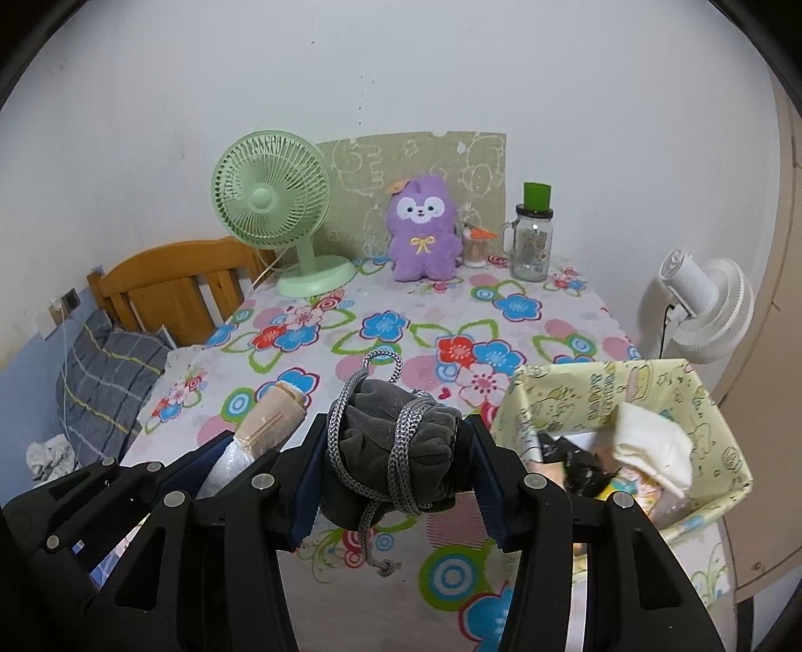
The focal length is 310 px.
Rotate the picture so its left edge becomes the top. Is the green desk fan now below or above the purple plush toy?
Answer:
above
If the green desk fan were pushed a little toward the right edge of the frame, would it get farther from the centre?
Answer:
no
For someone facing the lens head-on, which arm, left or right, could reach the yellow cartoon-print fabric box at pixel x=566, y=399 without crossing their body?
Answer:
left
